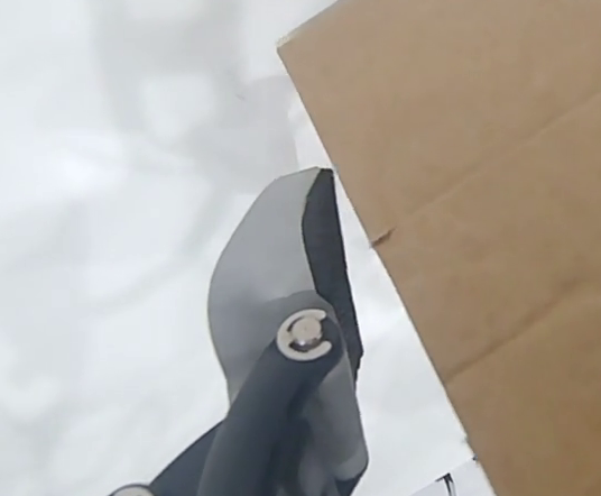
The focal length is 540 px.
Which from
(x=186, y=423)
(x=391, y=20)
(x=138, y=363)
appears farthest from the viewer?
(x=186, y=423)

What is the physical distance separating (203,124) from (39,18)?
4.2 centimetres

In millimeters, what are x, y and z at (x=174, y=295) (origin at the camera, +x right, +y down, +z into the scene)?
(-39, 15, 184)

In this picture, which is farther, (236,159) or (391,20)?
(236,159)

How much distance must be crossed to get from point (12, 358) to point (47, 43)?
10.2cm

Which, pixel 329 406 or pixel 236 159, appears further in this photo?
pixel 236 159

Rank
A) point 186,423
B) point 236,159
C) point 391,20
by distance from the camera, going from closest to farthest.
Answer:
point 391,20
point 236,159
point 186,423

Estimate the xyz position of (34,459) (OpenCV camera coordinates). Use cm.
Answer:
(-9.5, 7.7, 22.0)

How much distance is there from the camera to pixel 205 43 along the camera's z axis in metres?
0.14

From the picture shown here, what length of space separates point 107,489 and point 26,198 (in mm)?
141

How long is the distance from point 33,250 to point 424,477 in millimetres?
234

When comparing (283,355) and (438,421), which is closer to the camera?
(283,355)

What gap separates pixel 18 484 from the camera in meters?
0.23

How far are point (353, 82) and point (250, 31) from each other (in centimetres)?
4.3

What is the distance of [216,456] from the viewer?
3.05 inches

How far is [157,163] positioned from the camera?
0.15 metres

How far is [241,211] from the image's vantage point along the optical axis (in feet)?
0.56

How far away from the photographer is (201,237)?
0.565 ft

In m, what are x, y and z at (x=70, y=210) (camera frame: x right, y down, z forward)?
(-0.060, -0.010, 0.159)

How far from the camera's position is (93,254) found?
0.17 meters

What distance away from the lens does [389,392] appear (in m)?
0.24

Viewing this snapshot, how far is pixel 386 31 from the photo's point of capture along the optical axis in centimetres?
11.3

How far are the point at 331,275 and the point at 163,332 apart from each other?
0.10 meters
